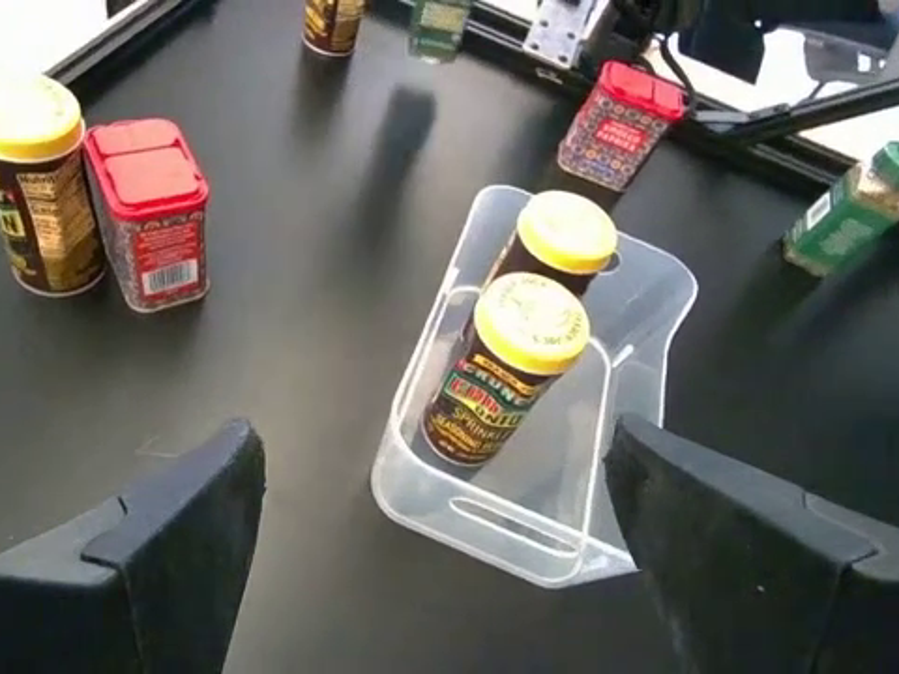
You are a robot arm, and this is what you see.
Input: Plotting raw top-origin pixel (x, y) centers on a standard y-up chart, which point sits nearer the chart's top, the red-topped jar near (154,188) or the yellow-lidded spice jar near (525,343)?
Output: the yellow-lidded spice jar
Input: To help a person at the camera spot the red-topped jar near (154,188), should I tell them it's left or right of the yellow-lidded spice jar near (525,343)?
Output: left
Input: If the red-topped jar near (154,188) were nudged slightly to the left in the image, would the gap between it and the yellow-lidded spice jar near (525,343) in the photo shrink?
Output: no
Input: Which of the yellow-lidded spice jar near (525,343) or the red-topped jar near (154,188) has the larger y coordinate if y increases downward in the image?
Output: the yellow-lidded spice jar
